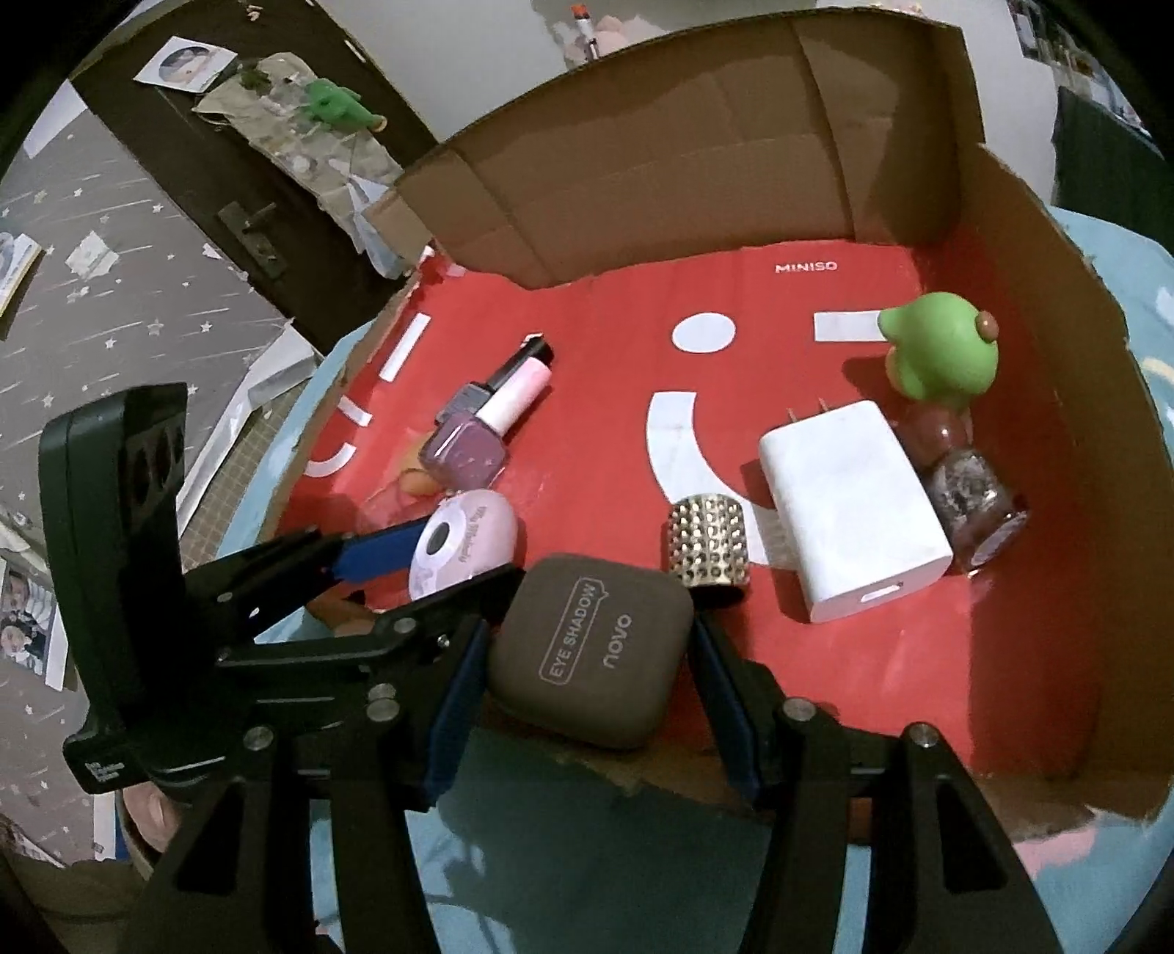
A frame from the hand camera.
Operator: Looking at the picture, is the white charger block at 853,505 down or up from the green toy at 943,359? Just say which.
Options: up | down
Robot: down
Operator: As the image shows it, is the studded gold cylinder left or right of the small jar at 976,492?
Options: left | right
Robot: left
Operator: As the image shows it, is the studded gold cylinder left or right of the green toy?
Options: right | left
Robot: left
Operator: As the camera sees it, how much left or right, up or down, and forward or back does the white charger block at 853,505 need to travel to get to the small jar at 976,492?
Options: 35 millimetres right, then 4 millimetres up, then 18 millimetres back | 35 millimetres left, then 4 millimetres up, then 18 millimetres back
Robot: 35 millimetres right, then 4 millimetres up, then 18 millimetres back
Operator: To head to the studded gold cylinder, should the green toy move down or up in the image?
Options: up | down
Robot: down
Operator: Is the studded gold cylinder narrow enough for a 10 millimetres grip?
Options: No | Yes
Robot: No
